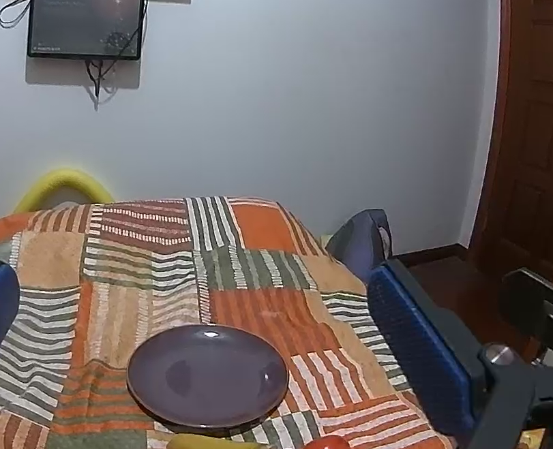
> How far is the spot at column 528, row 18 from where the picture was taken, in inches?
67.8 in
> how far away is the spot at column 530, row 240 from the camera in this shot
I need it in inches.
75.5 in
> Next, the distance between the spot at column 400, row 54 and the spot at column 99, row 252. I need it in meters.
1.629 m
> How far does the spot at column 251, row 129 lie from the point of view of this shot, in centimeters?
159.8 cm
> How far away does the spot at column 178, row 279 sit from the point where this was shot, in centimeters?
70.1 cm
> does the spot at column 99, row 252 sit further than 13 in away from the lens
yes
